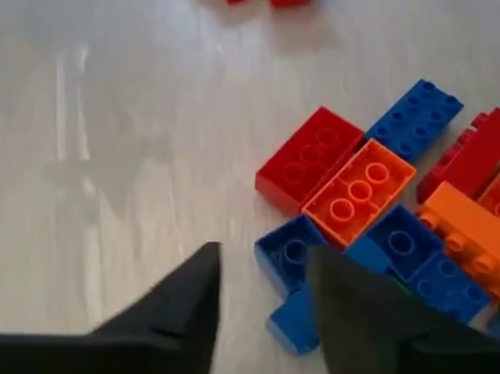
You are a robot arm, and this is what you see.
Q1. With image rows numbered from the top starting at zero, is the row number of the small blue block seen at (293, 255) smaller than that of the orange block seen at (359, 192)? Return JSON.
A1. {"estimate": "no"}

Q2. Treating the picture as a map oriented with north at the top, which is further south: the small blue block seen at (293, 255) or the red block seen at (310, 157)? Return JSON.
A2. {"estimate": "the small blue block"}

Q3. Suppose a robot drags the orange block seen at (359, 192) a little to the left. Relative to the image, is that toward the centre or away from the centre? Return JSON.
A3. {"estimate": "toward the centre"}

